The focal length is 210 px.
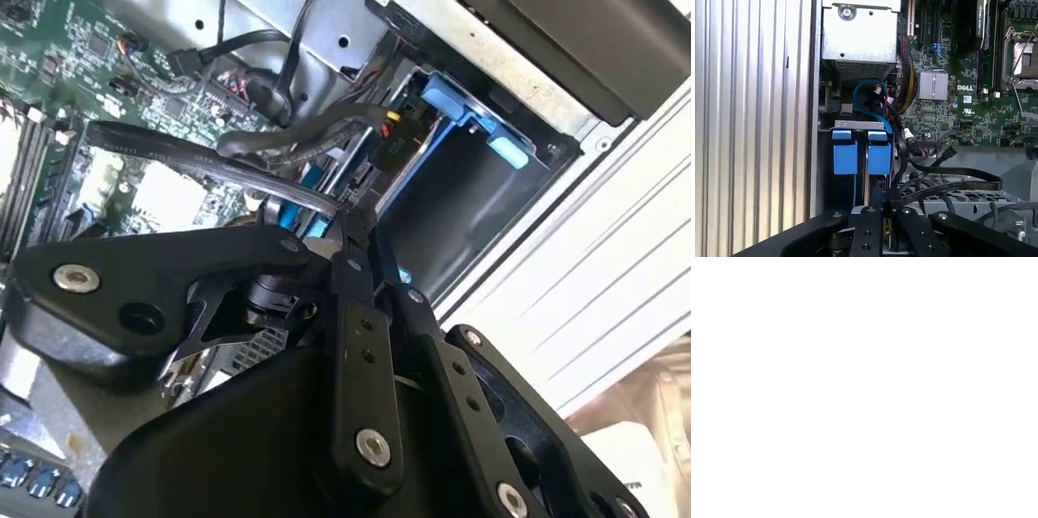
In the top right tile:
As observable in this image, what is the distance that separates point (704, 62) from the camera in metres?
0.32

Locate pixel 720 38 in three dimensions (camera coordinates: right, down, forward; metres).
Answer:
(-0.225, -0.142, 0.322)

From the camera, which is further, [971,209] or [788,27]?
[788,27]

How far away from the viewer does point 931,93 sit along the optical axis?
32.1cm

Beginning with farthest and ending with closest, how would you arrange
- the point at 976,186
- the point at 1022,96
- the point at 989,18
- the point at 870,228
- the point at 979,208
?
the point at 1022,96
the point at 989,18
the point at 979,208
the point at 976,186
the point at 870,228

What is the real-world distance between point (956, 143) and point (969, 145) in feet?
0.07

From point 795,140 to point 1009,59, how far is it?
0.36 m

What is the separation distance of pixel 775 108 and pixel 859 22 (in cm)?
21.5

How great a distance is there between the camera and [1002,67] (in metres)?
0.33

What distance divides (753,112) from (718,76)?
0.248ft

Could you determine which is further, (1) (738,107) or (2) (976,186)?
(1) (738,107)

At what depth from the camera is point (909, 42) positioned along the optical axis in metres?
0.25

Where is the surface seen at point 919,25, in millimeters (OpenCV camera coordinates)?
(80, -159, 318)

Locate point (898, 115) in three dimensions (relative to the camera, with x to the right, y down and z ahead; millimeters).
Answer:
(36, -18, 248)

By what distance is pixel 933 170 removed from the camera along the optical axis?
0.970 feet

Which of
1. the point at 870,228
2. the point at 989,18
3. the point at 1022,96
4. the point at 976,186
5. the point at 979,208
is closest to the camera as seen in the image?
the point at 870,228

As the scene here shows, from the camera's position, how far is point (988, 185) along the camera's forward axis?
0.591ft

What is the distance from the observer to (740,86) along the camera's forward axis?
32.7cm

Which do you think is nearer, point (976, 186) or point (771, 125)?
point (976, 186)

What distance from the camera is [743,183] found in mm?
331

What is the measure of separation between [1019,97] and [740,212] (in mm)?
483

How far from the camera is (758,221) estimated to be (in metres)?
0.34

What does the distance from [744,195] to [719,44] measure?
0.784 ft
